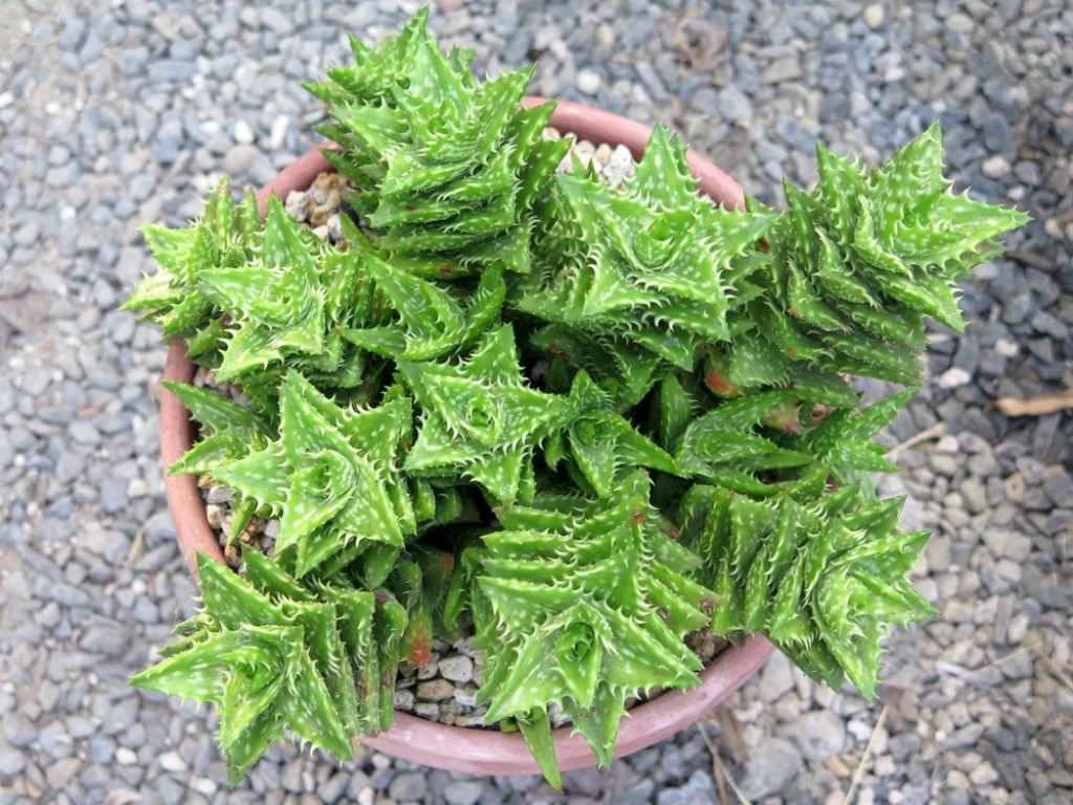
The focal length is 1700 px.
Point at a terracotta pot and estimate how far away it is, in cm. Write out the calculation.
Location: (407, 725)
Edge pixels: (315, 151), (568, 768)
Span in the image = √((568 − 315)² + (768 − 151)²) = 667 px
Real span ≈ 25.3 cm
Distance = focal length × real span / span in the image = 1700 × 25.3 / 667 = 64.5 cm
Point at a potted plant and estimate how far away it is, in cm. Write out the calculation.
Location: (539, 422)
Edge pixels: (172, 494), (957, 326)
Span in the image = √((957 − 172)² + (494 − 326)²) = 803 px
Real span ≈ 27.2 cm
Distance = focal length × real span / span in the image = 1700 × 27.2 / 803 = 57.6 cm
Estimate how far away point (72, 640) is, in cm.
79.4
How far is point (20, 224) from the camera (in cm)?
85.7
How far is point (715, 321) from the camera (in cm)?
54.8
